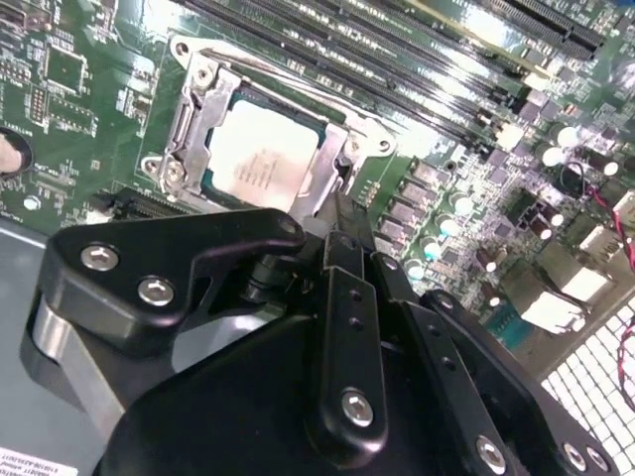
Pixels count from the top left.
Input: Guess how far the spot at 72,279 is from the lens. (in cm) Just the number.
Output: 6.4
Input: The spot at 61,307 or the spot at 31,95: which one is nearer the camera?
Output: spot at 61,307
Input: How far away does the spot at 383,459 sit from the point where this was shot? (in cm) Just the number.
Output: 6.4
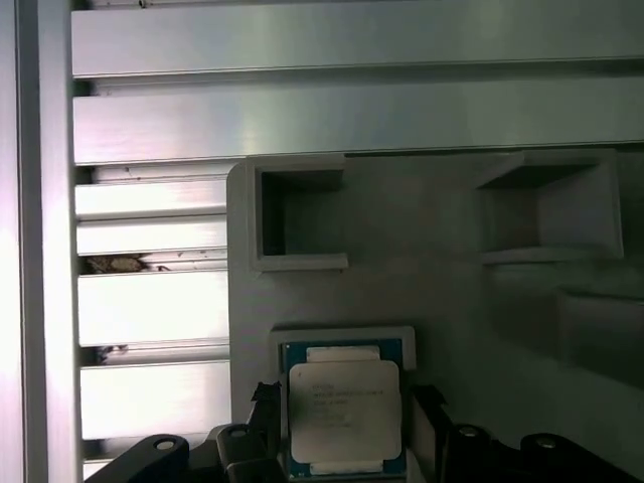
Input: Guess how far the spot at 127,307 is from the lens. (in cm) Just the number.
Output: 17.3
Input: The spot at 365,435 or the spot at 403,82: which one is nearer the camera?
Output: spot at 365,435
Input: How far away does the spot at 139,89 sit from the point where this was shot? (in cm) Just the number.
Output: 17.9
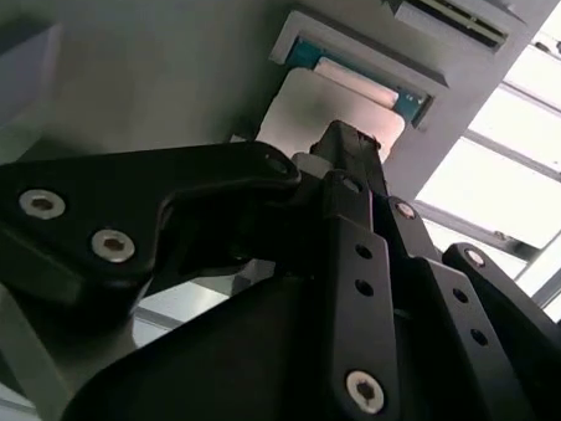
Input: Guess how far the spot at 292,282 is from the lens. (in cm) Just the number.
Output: 8.9
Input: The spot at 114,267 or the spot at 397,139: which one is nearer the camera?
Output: spot at 114,267
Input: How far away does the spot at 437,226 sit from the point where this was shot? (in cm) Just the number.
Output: 20.8
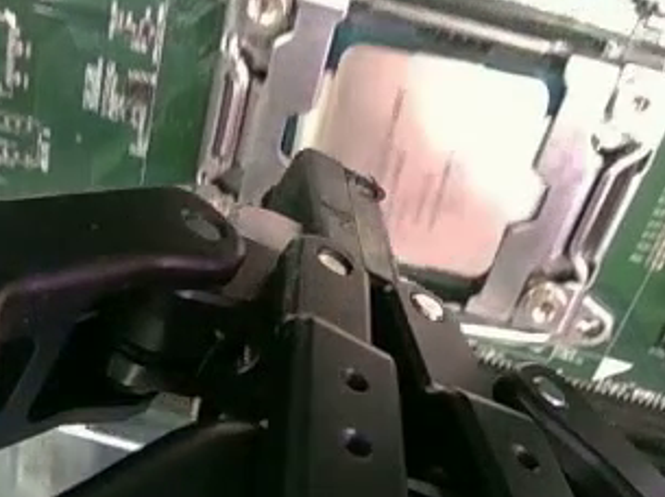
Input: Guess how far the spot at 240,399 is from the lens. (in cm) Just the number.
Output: 10.1
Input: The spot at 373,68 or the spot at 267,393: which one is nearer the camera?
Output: spot at 267,393
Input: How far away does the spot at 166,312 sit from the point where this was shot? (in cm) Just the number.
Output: 10.6
